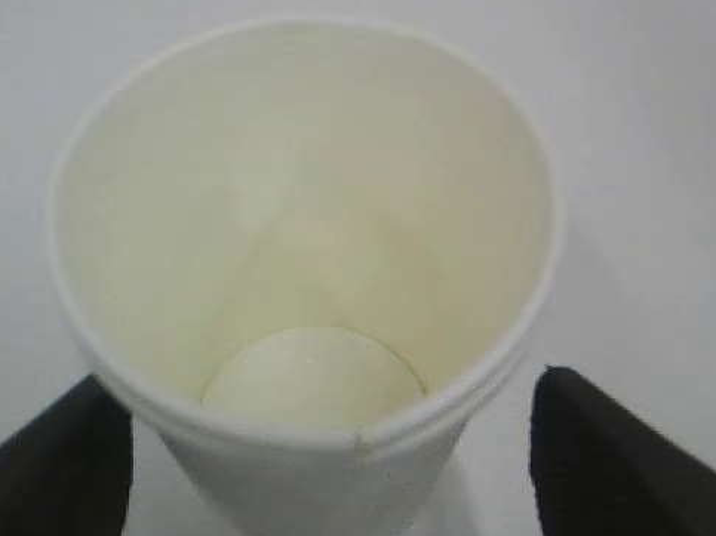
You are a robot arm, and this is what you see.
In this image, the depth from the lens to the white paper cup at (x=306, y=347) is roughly 17.7 cm.
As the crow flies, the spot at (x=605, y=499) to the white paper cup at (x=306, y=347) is 9.2 cm.
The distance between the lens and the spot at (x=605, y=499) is 9.6 cm.
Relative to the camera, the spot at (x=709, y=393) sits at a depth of 17.8 cm.
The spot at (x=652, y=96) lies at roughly 24.4 cm from the camera.
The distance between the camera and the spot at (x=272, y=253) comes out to 15.5 cm.
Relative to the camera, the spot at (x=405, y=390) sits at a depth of 17.1 cm.
